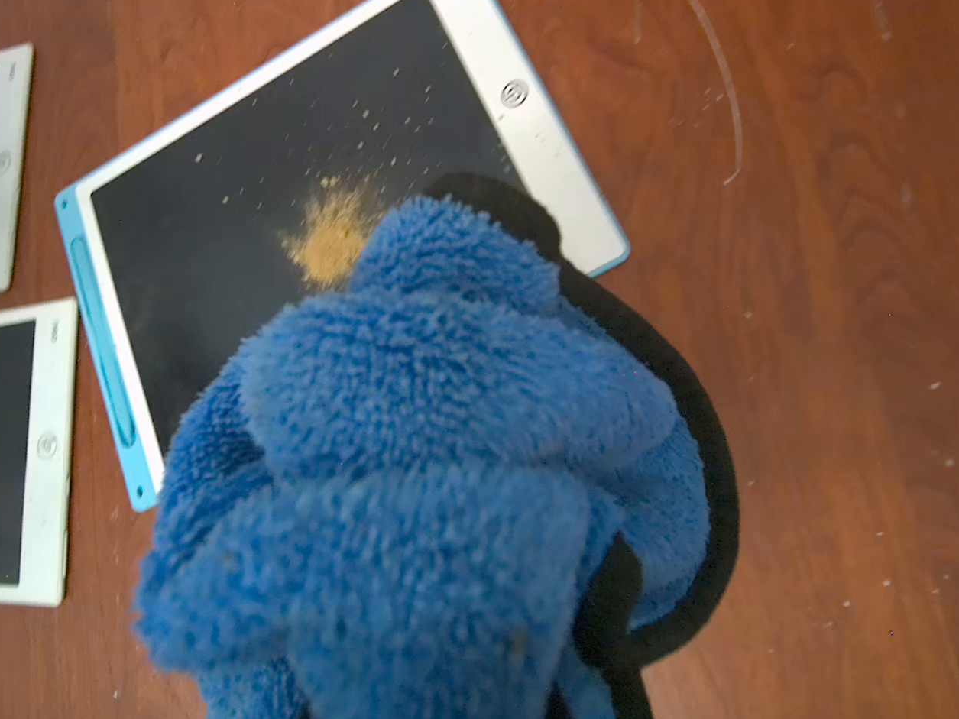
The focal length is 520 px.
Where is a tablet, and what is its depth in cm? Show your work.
Location: (229, 218)
Endpoints: (90, 342), (549, 97)
Apparent size = √((549 − 90)² + (342 − 97)²) = 520 px
Real size ≈ 28.2 cm
Depth = focal length × real size / apparent size = 520 × 28.2 / 520 = 28.2 cm
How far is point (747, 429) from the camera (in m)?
0.225
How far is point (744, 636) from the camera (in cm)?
21.3
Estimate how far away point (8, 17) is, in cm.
34.7
